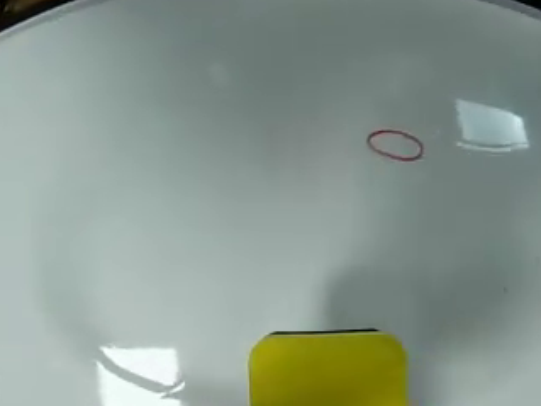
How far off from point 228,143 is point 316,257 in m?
0.080

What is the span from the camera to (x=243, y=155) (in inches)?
7.80

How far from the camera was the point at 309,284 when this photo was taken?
18.0cm

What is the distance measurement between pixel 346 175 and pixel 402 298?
7.3 centimetres

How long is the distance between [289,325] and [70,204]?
0.496 ft

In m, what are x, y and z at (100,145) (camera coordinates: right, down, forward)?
(-0.107, -0.040, 0.206)

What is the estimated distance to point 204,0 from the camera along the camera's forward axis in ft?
0.751

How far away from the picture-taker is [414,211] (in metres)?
0.186

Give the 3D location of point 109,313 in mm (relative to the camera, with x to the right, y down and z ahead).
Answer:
(-94, 57, 182)

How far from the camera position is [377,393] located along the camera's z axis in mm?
84

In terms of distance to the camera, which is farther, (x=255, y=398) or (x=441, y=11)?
(x=441, y=11)

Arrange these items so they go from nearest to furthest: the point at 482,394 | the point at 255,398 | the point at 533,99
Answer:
the point at 255,398 < the point at 482,394 < the point at 533,99

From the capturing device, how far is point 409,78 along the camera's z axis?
206 mm

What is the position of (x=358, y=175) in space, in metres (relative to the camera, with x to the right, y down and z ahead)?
(0.048, -0.016, 0.192)

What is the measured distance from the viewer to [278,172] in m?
0.195

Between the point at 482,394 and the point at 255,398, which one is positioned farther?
the point at 482,394

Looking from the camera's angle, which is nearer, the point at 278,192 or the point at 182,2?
the point at 278,192

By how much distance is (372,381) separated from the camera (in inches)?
3.36

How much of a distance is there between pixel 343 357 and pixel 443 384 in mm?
120

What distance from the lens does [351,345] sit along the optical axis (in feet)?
0.296

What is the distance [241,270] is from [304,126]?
3.42 inches

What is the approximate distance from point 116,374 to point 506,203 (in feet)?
0.832

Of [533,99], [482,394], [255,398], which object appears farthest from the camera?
[533,99]
